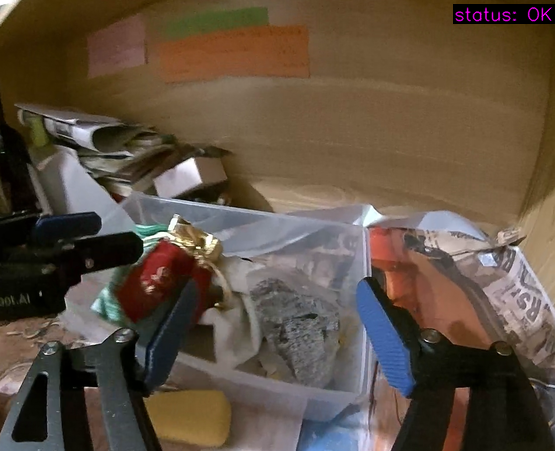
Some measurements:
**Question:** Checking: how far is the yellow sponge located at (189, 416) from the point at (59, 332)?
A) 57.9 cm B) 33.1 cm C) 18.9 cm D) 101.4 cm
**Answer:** C

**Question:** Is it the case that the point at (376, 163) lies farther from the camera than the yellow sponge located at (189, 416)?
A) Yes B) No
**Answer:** A

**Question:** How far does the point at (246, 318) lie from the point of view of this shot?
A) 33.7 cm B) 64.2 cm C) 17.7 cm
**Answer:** C

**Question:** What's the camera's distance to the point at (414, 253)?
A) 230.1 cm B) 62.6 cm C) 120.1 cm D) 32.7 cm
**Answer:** D

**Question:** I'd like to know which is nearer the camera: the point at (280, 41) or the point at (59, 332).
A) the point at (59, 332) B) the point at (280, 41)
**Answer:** A

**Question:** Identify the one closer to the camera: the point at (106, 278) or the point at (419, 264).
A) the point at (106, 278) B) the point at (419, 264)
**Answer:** A

